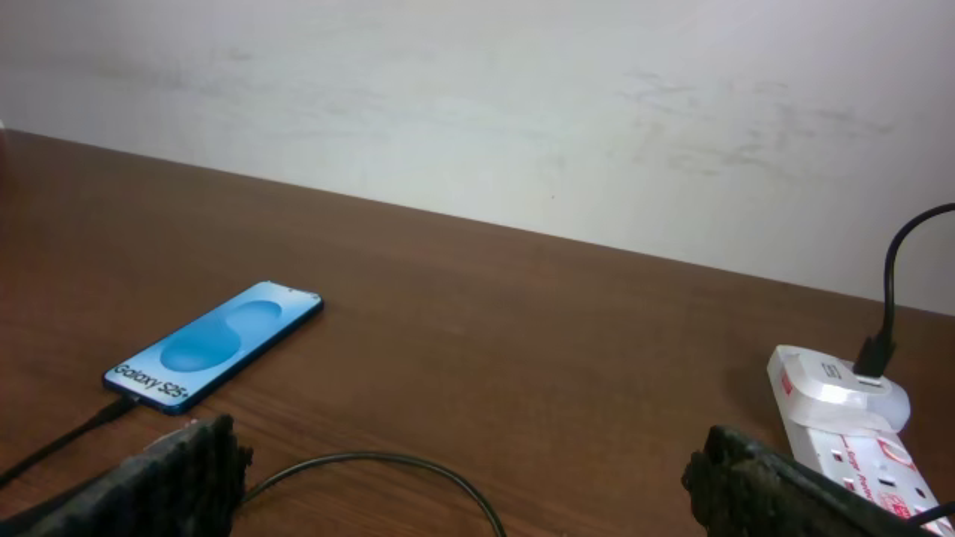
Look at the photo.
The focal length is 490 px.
How far ahead of the fingertips is the phone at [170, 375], measured along the gripper's pointing direction? Answer: around 204 mm
Left of the end effector or right of it, where's the phone? Answer: left
